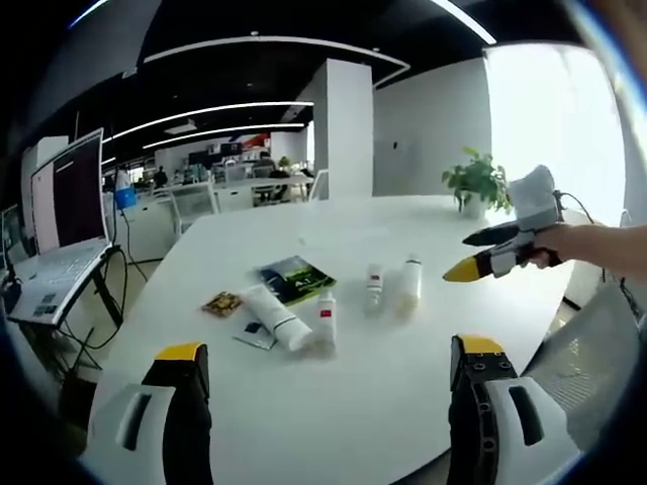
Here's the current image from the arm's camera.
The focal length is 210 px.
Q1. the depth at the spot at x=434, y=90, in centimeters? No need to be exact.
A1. 225 cm

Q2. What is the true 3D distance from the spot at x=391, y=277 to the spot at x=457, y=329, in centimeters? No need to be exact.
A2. 19 cm

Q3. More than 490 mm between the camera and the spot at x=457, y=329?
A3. no

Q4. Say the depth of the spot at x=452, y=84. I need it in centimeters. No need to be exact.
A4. 194 cm

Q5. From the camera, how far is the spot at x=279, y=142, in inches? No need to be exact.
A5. 211 in

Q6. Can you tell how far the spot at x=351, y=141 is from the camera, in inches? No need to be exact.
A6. 110 in

